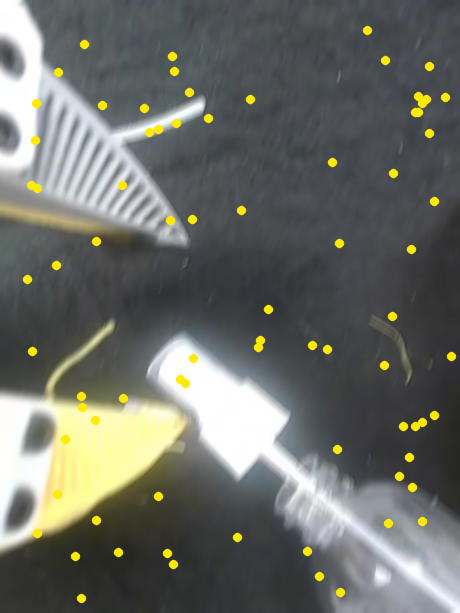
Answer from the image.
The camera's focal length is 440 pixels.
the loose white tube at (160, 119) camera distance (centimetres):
14.8
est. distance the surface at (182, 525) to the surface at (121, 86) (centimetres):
14.9
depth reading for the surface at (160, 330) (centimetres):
14.9
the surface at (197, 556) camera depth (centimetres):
14.8
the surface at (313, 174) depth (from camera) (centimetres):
14.4
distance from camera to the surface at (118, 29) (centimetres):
14.8
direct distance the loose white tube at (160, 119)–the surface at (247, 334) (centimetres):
7.9
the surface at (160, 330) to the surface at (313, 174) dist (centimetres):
7.3
